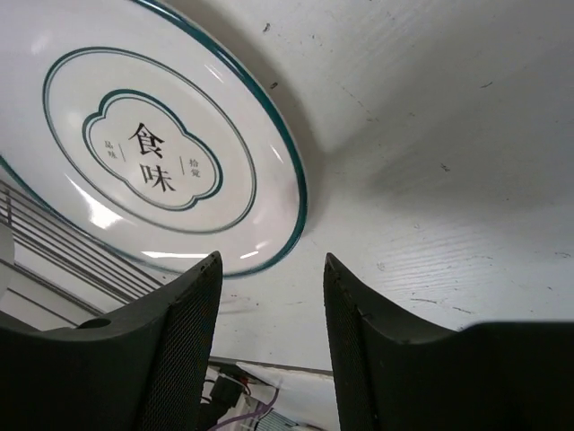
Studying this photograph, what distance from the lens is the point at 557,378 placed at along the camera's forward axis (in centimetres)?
3.1

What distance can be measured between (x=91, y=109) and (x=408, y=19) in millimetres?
160

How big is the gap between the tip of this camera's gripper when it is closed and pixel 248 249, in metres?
0.09

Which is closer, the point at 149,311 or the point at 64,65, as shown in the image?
the point at 149,311

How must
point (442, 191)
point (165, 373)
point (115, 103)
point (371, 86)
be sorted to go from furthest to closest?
point (115, 103)
point (442, 191)
point (371, 86)
point (165, 373)

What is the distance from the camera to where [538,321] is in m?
0.19

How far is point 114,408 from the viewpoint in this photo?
0.06 metres

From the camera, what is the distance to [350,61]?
0.383 ft

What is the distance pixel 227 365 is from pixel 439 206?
0.70 m

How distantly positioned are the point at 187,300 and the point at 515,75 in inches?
4.46

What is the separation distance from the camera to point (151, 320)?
7.8 centimetres

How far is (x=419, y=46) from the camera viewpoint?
0.10 metres

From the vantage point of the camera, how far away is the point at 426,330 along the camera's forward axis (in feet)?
0.23

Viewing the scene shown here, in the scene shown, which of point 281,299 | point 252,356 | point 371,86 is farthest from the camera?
point 252,356

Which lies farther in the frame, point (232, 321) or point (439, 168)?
point (232, 321)

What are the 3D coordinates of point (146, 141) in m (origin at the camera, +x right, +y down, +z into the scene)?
(-0.075, -0.042, 0.186)

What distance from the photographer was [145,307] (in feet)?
0.29

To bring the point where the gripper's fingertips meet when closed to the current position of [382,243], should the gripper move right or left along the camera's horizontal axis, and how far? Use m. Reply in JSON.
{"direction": "right", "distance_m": 0.058}

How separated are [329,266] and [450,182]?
61 mm

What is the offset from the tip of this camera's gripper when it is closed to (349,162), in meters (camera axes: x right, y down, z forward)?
(0.033, -0.042, 0.004)

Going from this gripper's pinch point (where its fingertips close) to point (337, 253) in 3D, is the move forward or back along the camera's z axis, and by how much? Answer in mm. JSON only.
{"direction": "forward", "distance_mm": 68}

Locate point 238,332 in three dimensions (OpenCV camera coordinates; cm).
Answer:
(-6.8, 15.4, 48.4)

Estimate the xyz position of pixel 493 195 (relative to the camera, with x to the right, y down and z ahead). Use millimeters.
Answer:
(81, -10, 137)

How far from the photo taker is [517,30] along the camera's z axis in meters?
0.09

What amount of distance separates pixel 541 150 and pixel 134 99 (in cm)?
16.7

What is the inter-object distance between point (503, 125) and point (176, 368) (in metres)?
0.12

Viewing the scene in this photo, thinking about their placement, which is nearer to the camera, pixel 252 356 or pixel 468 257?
pixel 468 257
